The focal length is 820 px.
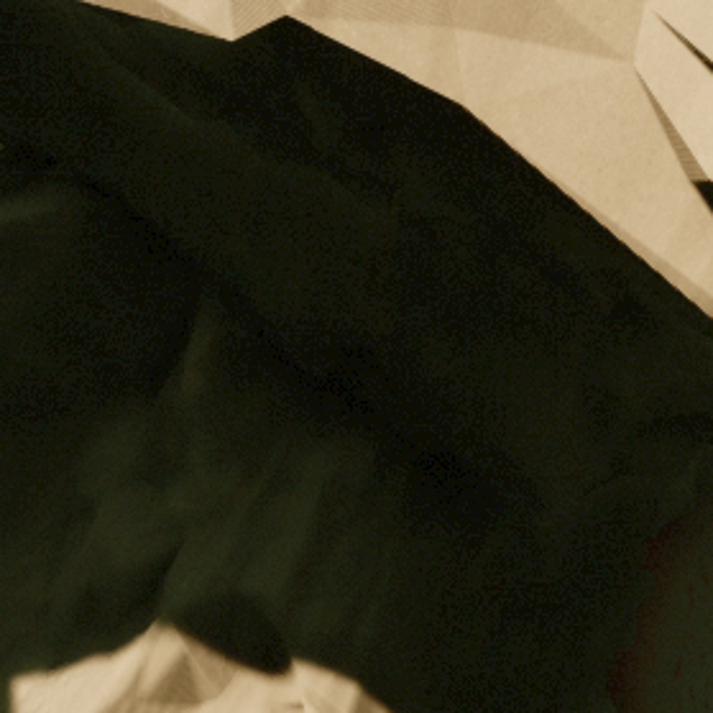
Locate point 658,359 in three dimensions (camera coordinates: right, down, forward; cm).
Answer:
(356, 2, 918)

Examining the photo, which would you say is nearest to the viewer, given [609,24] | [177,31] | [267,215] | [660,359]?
[609,24]

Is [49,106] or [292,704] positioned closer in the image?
[49,106]

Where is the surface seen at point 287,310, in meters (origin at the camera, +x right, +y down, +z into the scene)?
(-0.74, -0.60, 10.12)

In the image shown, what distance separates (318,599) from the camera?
35.9 ft

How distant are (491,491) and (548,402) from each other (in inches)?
127

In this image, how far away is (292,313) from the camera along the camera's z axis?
1013 cm

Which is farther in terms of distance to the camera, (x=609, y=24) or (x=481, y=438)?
(x=481, y=438)

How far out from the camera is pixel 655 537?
689 inches

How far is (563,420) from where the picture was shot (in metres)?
9.49

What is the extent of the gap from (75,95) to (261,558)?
19.5ft

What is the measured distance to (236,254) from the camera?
10.1 m

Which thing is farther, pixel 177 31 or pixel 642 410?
pixel 642 410

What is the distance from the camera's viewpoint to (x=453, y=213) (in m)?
8.26

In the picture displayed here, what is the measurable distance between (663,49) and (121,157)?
24.0 feet

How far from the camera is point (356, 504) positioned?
11.3m

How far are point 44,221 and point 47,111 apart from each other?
129cm

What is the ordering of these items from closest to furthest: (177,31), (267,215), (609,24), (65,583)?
(609,24), (177,31), (267,215), (65,583)

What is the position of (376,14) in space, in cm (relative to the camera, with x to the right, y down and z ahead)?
(14, -215, 498)

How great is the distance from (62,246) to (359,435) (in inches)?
172

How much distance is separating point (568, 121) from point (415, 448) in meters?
7.44

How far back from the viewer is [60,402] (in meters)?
11.1

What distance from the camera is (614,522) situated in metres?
13.7
